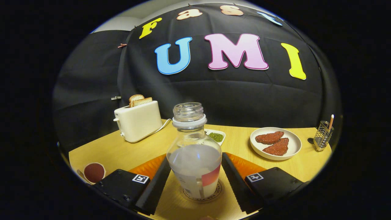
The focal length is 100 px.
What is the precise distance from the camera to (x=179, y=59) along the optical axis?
21.41 inches

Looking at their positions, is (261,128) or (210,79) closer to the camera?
(261,128)

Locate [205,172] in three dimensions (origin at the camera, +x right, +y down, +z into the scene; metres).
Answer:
(0.007, 0.070, 0.088)

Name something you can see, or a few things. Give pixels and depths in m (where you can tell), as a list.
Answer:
- cream toaster (139,120): 0.356 m
- round printed coaster (215,193)
- small cup (94,171)
- wire holder (323,135)
- clear plastic bottle (194,159)
- wooden table (122,152): 0.263 m

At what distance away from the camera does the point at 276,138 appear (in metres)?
0.258

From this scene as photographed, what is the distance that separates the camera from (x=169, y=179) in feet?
0.551

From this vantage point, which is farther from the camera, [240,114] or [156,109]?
[240,114]

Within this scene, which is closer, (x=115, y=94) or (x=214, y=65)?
(x=214, y=65)

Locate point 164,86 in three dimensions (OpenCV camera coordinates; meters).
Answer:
(-0.235, -0.215, 0.638)

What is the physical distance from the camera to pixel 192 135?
10.1 cm

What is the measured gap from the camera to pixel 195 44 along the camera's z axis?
480mm

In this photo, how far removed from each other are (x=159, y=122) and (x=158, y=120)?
0.066ft

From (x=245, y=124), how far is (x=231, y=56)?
17.61 inches

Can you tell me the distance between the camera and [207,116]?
588mm

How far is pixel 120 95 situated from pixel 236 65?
110.1cm

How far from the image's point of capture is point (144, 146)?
1.033 feet

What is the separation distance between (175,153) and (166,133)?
361mm

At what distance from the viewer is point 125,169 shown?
17.9 centimetres
